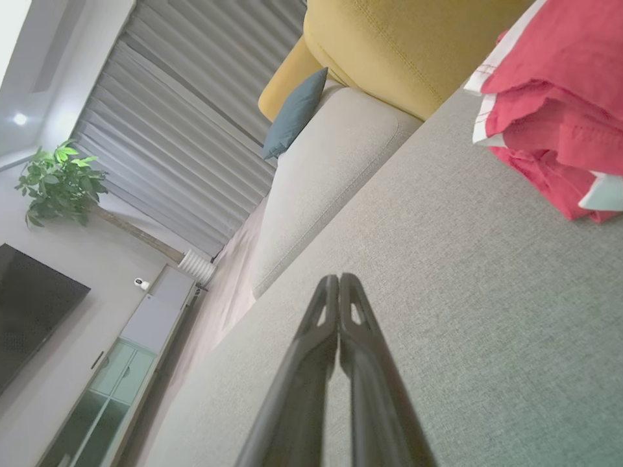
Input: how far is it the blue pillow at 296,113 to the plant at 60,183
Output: Approximately 2.68 m.
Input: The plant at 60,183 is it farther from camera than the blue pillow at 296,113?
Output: Yes.
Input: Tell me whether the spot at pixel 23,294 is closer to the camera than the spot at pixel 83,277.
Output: Yes.
